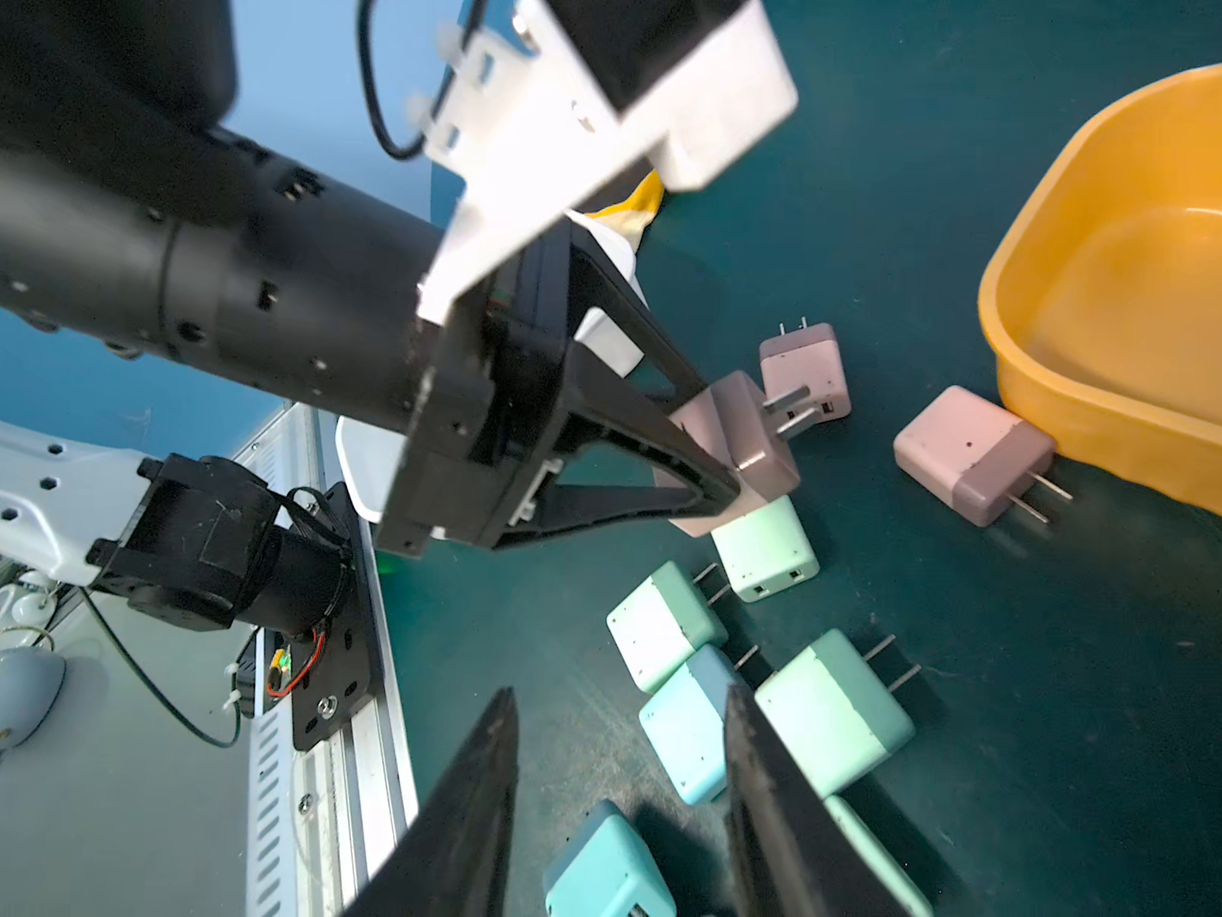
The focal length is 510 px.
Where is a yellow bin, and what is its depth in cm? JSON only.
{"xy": [1161, 284], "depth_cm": 24.0}
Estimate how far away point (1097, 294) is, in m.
0.250
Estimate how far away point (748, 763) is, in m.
0.083
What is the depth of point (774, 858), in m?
0.073
